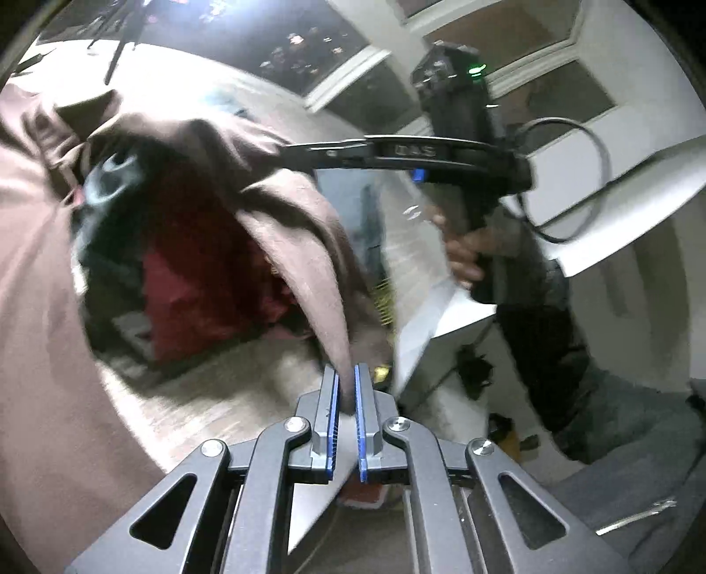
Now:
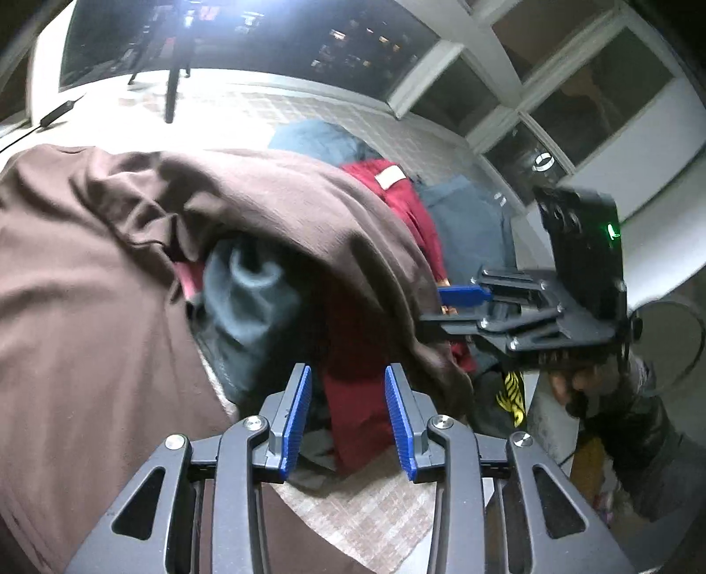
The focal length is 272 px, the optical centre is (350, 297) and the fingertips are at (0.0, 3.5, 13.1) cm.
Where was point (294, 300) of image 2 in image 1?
[138, 175]
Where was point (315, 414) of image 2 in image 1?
[135, 290]
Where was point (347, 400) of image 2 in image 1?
[163, 275]
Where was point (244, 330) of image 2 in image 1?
[99, 200]
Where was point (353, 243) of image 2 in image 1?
[196, 126]
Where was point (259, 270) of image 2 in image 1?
[123, 161]
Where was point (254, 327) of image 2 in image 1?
[107, 196]
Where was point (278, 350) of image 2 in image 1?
[118, 208]
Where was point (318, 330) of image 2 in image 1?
[154, 201]
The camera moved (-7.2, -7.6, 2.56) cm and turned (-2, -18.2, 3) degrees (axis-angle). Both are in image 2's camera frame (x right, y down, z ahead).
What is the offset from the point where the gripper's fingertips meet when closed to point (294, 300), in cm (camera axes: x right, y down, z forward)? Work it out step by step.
Match in image 1: (138, 175)
Lens distortion: too large to triangulate
Estimated depth ≈ 12.9 cm
Right of the camera = (x − centre x) × depth / focal length = (294 − 350) × 12.9 / 272 = -2.7 cm
Down from the camera = (y − centre y) × depth / focal length = (300 − 297) × 12.9 / 272 = 0.1 cm
From the fingertips = (right, down, depth) − fingertips = (-2.7, 0.1, 12.9) − (0.0, 3.5, 13.1) = (-2.7, -3.4, -0.2) cm
If I closed now, would that point be between the fingertips? no
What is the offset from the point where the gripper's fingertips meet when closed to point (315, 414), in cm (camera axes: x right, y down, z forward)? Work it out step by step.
Match in image 1: (135, 290)
Lens distortion: significant, but it mostly cancels in the depth
Without the rotation = (135, 290) rotated by (2, 18.2, -3) degrees = (250, 290)
Shift in y = 290 − 414 = -124 px
Pixels from centre = 290 − 297 = -7 px
Depth = (focal length × move down − pixels from centre × move ahead) / shift = (272 × (-7.6) − (-7) × 2.56) / (-124) = (-2067.2 − (-17.92)) / (-124) = -2049.28 / (-124) = 16.5 cm
Right of the camera ≈ -2.3 cm
Down from the camera ≈ 7.7 cm
From the fingertips = (right, down, depth) − fingertips = (-2.3, 7.7, 16.5) − (0.0, 3.5, 13.1) = (-2.3, 4.2, 3.4) cm
If I closed now, would that point be between the fingertips? no
